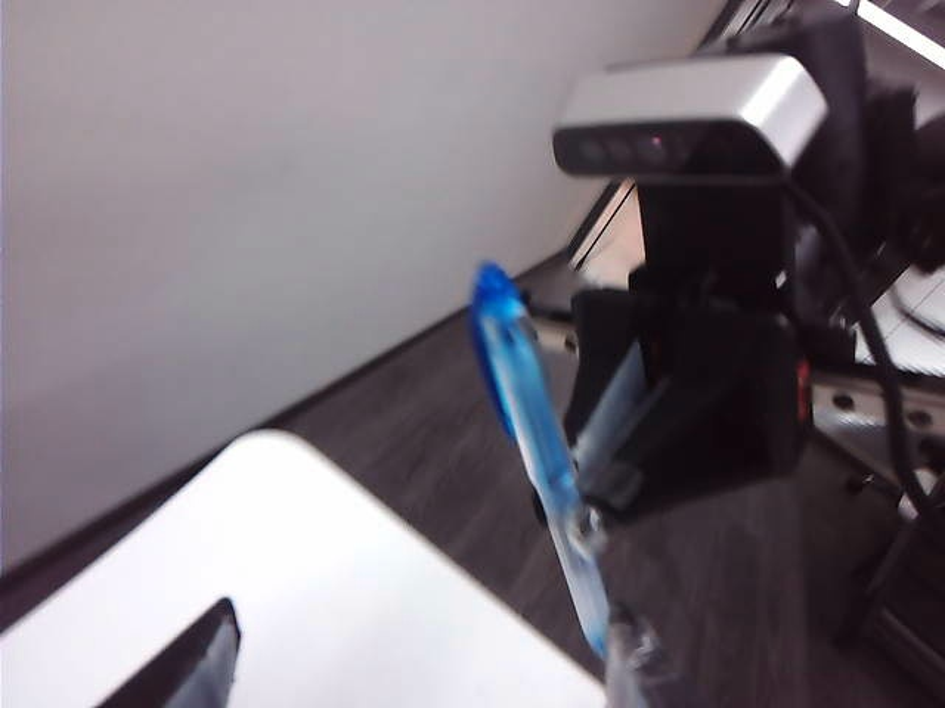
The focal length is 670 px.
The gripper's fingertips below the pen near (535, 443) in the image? yes
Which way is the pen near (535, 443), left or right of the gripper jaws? right
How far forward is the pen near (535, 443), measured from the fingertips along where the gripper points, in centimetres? 7.7
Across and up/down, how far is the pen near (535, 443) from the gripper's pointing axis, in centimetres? right 2.2; down 2.5
